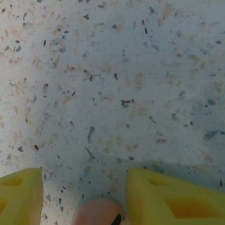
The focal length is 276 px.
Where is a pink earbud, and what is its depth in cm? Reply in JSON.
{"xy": [96, 222], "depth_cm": 9.2}
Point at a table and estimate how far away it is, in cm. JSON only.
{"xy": [135, 13], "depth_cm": 10.4}
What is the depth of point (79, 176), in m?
0.106
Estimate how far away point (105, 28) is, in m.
0.109
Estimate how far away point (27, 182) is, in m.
0.078
